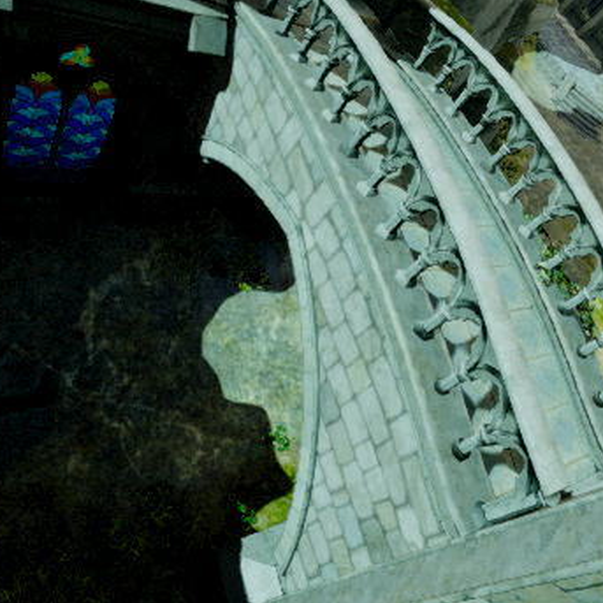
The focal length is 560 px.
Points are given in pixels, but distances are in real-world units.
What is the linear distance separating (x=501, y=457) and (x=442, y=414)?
135 centimetres

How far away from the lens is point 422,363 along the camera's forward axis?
6.53m

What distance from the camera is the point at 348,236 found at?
7.19m

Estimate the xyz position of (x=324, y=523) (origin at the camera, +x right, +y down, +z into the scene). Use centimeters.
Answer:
(35, 306, 830)

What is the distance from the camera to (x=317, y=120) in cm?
764

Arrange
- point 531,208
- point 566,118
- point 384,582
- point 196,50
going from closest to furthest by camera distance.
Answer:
point 384,582
point 196,50
point 531,208
point 566,118

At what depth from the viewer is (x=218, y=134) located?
1022 cm

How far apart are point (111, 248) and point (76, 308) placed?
1.55 metres

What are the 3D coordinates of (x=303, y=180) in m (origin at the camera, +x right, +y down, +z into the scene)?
(0.04, -1.80, 8.11)

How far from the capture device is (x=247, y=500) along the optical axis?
1161 cm

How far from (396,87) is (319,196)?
1876 mm

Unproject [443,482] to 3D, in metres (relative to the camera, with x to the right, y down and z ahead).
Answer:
(1.53, 1.90, 6.15)

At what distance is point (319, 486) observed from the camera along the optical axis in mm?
8345

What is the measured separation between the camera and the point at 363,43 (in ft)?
22.8

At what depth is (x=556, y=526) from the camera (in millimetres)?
4739

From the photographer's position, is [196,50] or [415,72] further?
[415,72]

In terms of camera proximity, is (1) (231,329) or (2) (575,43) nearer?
(1) (231,329)

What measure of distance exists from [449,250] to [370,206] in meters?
1.43

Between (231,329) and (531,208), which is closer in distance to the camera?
(231,329)

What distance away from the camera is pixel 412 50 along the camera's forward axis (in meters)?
11.9

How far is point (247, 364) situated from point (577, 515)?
9517mm

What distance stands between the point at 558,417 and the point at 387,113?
16.0ft

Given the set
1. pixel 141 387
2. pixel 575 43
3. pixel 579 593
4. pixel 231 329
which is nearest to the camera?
pixel 579 593
